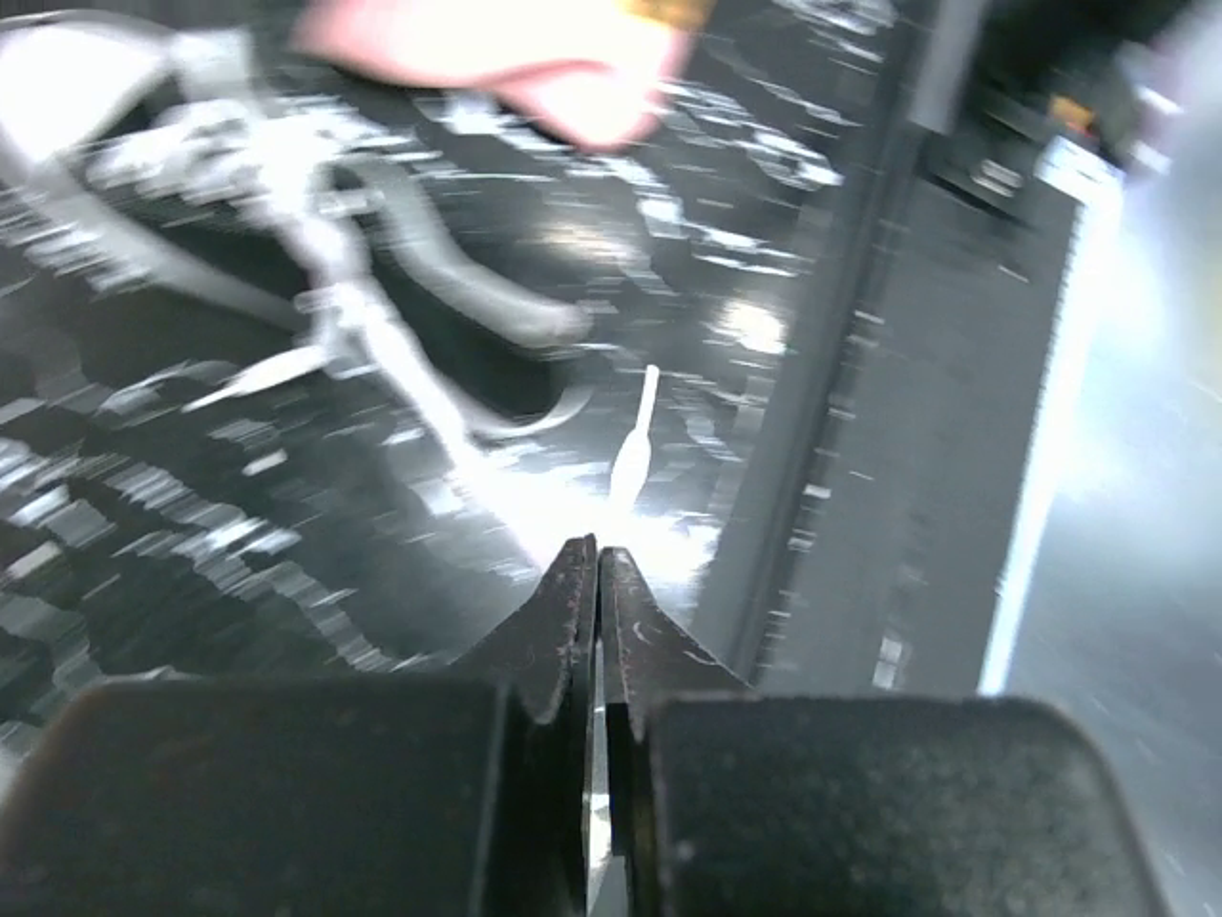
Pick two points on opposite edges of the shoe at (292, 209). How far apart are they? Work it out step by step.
Real span ≈ 9.9 cm
Edges: (236, 311), (341, 124)
Span in the image = √((341 − 236)² + (311 − 124)²) = 214 px
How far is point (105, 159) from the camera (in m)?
0.27
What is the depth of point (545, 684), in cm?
7.7
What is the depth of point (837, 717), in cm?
3.3
